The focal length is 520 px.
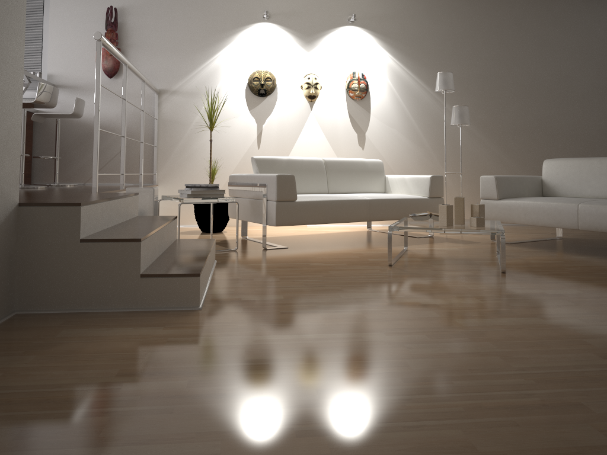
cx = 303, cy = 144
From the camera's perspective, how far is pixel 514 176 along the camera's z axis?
4540 mm

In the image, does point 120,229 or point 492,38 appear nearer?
point 120,229

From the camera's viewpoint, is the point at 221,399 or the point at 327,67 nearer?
the point at 221,399

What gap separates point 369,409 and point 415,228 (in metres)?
2.07

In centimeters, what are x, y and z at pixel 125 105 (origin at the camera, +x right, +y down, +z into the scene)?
(-142, -31, 415)

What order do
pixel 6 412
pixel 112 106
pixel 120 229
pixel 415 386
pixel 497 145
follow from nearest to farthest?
pixel 6 412 < pixel 415 386 < pixel 120 229 < pixel 112 106 < pixel 497 145

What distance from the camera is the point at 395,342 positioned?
179cm

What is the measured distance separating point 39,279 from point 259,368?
1143 millimetres

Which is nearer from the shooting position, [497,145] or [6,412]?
[6,412]

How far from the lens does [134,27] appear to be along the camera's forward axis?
570cm

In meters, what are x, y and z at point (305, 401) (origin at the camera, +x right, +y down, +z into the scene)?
(0.01, 0.66, 1.33)

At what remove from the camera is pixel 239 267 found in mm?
3211

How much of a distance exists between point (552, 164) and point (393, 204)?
1.51 meters

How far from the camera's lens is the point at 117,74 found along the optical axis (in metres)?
5.65

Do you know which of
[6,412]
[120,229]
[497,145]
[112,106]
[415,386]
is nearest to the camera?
[6,412]

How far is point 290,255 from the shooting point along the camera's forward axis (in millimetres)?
3692

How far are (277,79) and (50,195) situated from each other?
11.0 feet

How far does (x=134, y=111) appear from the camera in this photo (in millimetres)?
5651

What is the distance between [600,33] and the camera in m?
6.33

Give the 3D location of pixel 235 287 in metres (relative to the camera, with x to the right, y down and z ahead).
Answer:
(-0.35, 0.73, 2.66)

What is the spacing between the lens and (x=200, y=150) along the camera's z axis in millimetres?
5709

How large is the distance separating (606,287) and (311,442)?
2.23 meters

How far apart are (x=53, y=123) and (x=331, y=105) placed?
9.90 feet
